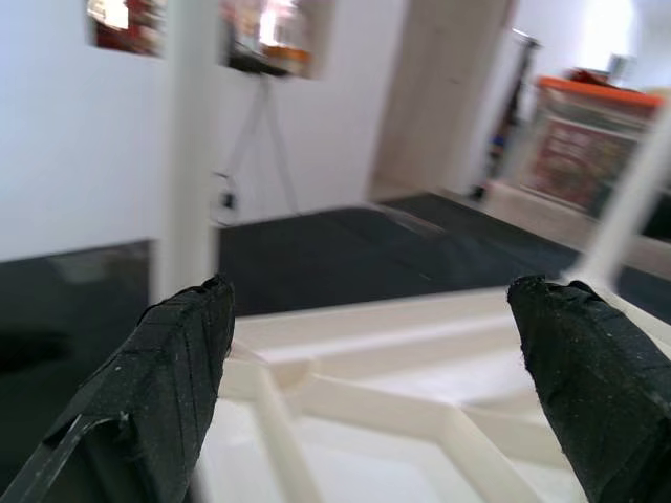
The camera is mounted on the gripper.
viewer distance to the underside ribs at column 346, row 398 (cm): 24.7
camera range to the surface at column 410, row 396 (cm): 24.7
the surface at column 594, row 189 z-depth (cm): 91.1
